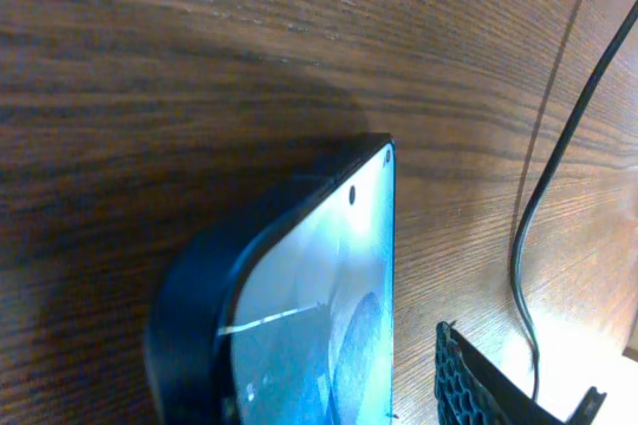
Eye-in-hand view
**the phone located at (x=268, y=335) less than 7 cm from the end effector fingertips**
Yes.

